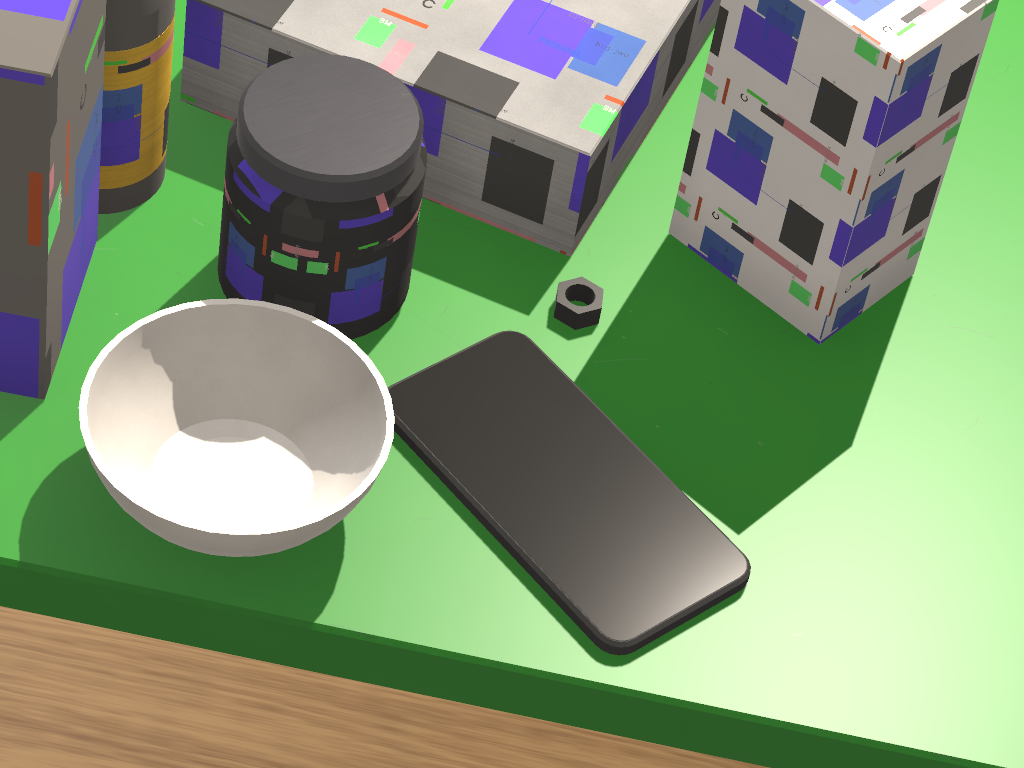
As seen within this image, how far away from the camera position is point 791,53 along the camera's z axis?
4.139 ft

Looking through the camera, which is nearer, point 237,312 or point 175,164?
point 237,312

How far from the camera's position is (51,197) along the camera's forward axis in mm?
1186

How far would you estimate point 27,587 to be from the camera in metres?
1.218

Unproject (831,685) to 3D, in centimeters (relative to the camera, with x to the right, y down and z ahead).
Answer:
(12.3, 11.6, 121.8)

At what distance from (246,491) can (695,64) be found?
0.340 meters

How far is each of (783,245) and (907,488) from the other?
0.116 m

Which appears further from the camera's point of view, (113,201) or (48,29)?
(113,201)

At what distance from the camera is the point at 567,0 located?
1375 mm

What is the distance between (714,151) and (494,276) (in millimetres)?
108

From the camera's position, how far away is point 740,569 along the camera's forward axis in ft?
4.070

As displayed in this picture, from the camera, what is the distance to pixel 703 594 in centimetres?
123.0

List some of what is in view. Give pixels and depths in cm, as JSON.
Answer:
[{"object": "bowl", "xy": [235, 425], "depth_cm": 126.3}, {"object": "jar", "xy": [323, 191], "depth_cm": 123.7}]

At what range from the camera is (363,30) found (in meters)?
1.346

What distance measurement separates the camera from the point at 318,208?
1.244m

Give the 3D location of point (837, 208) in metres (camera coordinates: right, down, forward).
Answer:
(0.133, -0.072, 1.288)

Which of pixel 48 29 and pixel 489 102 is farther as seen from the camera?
pixel 489 102

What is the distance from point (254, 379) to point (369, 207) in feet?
0.276
